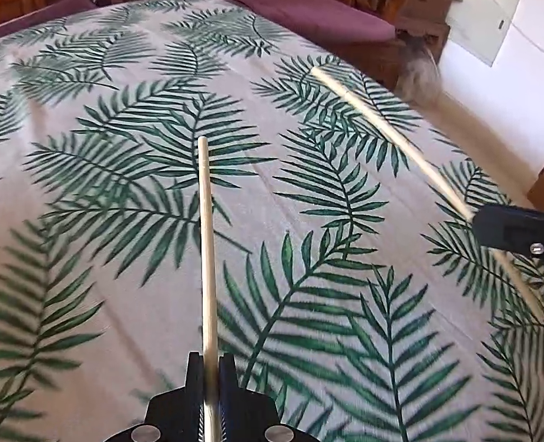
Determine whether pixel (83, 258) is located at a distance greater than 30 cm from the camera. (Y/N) N.
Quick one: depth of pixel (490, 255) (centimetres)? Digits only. 24.5
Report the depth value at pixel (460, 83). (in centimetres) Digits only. 147.5
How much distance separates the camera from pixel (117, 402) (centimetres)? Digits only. 13.3
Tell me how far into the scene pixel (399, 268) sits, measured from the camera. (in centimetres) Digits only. 21.6
